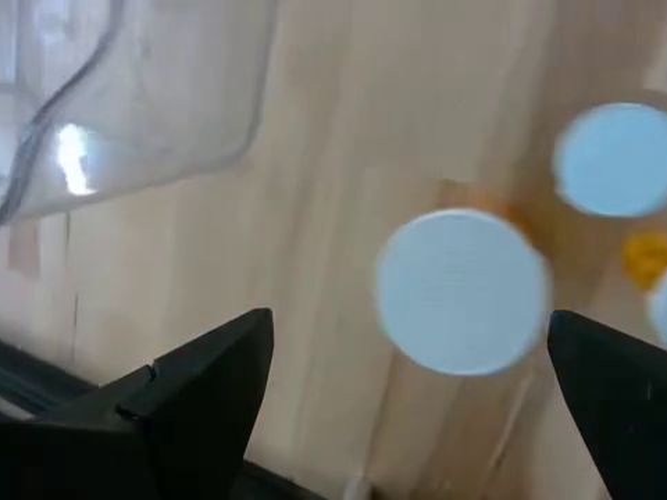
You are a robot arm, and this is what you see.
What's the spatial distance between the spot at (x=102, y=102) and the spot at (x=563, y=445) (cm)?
roughly 28.9 centimeters

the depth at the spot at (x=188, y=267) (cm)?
roughly 25.5 centimeters

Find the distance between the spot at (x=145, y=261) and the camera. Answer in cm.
roughly 26.5 centimeters

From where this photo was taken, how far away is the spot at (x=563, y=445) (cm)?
roughly 19.5 centimeters

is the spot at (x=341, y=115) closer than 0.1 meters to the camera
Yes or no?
no

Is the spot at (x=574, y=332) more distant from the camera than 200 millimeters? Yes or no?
no

